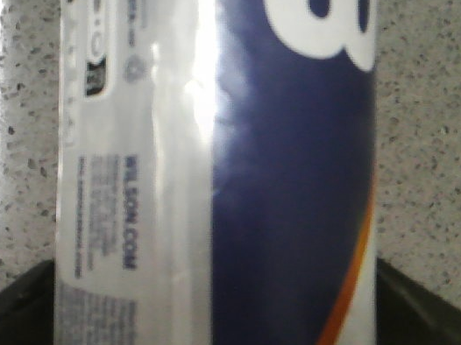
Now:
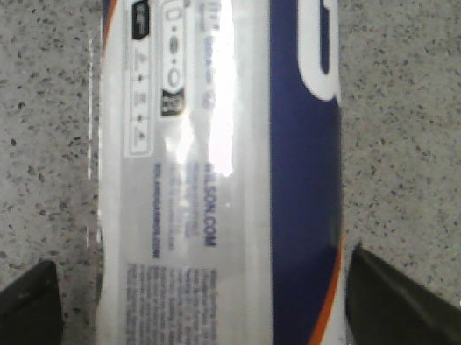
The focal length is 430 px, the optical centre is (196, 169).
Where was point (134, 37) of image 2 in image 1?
moved
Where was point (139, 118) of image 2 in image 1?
moved
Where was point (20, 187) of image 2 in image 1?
[19, 183]
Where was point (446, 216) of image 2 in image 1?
out of view
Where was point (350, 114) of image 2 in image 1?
[407, 96]
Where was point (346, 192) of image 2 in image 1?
[402, 189]
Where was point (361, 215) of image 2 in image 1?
[419, 217]
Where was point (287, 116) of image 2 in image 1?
moved
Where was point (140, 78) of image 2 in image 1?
moved
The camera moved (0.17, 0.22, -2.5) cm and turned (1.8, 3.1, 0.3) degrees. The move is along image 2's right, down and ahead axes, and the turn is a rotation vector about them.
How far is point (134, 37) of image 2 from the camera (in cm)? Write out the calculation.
Match in image 1: it moved, so can't triangulate
Depth: about 8.6 cm
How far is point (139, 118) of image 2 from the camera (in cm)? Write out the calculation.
Match in image 1: it moved, so can't triangulate
Depth: about 8.4 cm
